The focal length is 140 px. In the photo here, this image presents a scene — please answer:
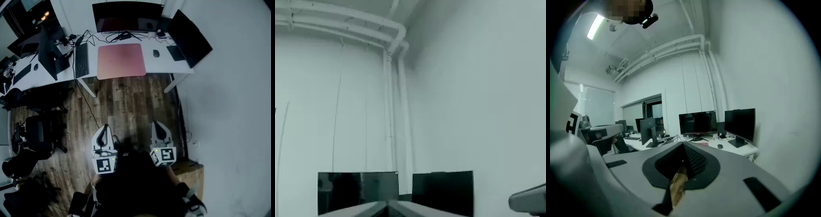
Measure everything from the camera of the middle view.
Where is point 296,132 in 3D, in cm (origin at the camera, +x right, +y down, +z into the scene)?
(-97.7, 17.4, 94.9)

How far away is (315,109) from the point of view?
111.9 cm

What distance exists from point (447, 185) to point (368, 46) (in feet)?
6.053

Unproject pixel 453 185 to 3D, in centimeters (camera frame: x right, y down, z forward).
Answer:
(30.2, 50.5, 83.9)

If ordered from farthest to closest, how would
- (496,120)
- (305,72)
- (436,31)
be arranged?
(436,31)
(305,72)
(496,120)

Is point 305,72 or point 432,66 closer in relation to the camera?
point 305,72

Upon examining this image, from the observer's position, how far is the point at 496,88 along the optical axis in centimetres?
96.3

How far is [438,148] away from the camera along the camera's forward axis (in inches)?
52.90

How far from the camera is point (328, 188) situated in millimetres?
747

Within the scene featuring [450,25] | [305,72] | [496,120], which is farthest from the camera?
[450,25]

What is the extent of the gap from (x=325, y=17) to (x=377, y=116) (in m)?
1.363

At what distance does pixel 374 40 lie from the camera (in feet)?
5.685

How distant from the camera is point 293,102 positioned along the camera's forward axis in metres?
1.032

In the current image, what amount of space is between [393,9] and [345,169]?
1916 mm

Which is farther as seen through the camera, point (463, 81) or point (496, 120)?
point (463, 81)

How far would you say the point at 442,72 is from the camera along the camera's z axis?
58.30 inches

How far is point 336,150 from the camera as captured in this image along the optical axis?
107.1cm

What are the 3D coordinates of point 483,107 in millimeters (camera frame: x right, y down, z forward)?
(549, -20, 1029)

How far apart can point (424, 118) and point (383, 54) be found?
0.963 m

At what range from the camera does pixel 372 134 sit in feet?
4.328

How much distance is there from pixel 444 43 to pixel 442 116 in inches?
31.51

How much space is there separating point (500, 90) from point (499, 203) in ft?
2.482
